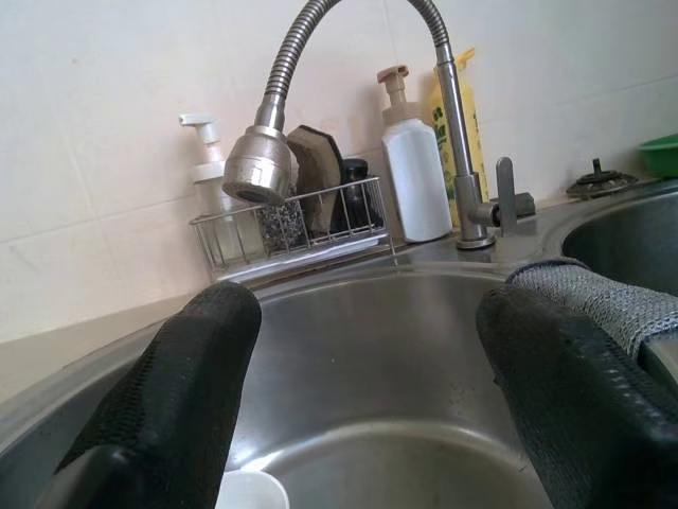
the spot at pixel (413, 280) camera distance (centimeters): 42
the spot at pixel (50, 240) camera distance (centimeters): 48
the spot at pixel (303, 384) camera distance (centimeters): 44
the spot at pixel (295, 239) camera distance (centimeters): 47
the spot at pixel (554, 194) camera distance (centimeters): 58
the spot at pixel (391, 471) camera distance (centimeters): 41
